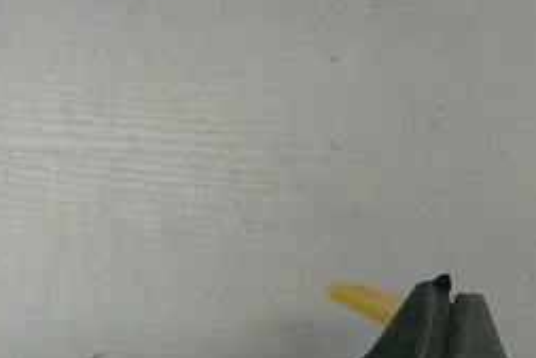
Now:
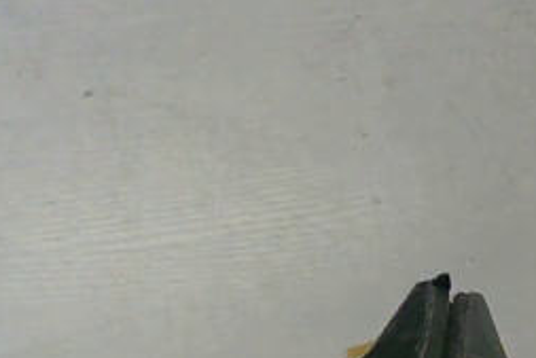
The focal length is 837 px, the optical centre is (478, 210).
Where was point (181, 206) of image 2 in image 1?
[70, 100]
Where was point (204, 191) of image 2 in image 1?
[107, 87]
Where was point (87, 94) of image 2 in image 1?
out of view
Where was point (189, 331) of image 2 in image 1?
[52, 272]
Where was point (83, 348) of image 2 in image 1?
out of view
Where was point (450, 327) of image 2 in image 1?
on the gripper
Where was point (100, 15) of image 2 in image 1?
out of view
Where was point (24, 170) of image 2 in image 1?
out of view
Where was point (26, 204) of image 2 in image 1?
out of view
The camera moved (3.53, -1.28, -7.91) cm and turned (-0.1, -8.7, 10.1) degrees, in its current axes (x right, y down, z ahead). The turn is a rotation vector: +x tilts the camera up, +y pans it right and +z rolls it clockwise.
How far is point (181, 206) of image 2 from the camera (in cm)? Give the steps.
Same point in image 1: (70, 100)
Lens distortion: small
Without the rotation = (70, 100) rotated by (0.1, 8.7, -10.1) degrees = (205, 163)
Disparity in y = 163 − 206 = -43 px
Pixels from centre = 163 − 210 = -47 px
Depth = (focal length × move down − pixels from centre × move ahead) / disparity = (837 × (-1.28) − (-47) × (-7.91)) / (-43) = (-1071.36 − 371.77) / (-43) = -1443.13 / (-43) = 33.6 cm
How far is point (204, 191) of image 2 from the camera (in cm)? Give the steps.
Same point in image 1: (107, 87)
Lens distortion: small
Without the rotation = (107, 87) rotated by (0.1, 8.7, -10.1) degrees = (235, 145)
Disparity in y = 145 − 191 = -46 px
Pixels from centre = 145 − 210 = -65 px
Depth = (focal length × move down − pixels from centre × move ahead) / disparity = (837 × (-1.28) − (-65) × (-7.91)) / (-46) = (-1071.36 − 514.15) / (-46) = -1585.51 / (-46) = 34.5 cm
